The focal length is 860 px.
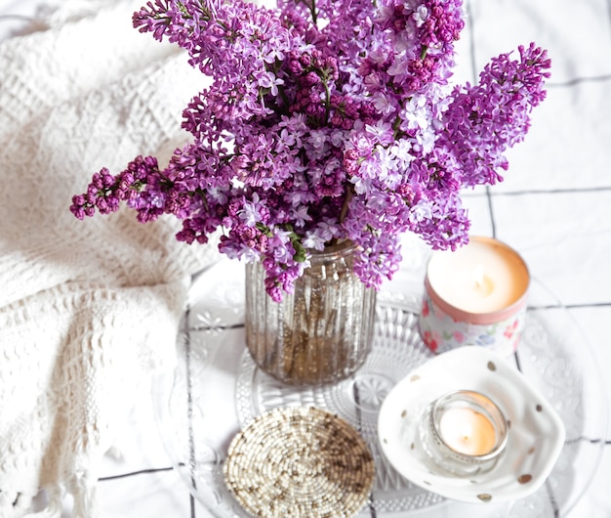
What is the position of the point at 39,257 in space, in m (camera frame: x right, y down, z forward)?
(-0.26, 0.00, 0.84)

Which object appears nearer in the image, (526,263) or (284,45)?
(284,45)

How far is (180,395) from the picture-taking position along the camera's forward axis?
848 millimetres

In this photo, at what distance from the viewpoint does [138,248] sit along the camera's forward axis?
34.9 inches

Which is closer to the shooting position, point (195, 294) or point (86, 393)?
point (86, 393)

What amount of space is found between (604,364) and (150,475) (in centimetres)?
47

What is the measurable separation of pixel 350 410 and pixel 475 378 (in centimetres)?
13

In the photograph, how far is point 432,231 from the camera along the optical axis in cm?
61

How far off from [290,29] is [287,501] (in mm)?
412

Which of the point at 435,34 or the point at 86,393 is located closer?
the point at 435,34

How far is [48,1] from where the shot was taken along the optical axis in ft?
3.53

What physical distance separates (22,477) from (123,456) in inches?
3.6

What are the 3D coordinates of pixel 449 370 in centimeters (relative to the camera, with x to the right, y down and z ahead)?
(14, 11, 81)

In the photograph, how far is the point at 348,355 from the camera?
836 mm

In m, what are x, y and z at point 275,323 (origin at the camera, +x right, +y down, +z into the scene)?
(-0.03, 0.06, 0.80)

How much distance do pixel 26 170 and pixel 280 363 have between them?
0.34 metres

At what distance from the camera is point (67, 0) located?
3.41 ft

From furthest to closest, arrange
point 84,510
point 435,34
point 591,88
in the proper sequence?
point 591,88
point 84,510
point 435,34

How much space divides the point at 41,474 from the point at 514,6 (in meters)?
0.85

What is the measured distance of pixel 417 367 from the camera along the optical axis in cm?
80

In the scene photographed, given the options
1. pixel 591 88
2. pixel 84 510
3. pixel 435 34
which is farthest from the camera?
pixel 591 88

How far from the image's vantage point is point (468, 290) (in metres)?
0.84

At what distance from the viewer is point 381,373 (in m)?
0.87
